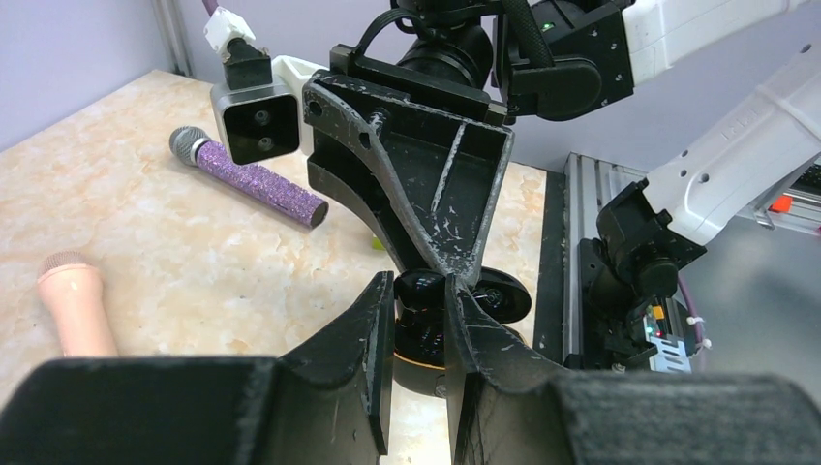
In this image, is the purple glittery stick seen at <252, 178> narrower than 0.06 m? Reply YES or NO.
YES
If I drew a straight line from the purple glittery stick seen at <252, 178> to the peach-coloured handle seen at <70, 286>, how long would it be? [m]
Roughly 0.215 m in a straight line.
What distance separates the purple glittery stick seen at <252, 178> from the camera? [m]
The camera is 0.517 m from the purple glittery stick seen at <252, 178>.
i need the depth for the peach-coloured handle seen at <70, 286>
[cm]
Maybe 37.0 cm.
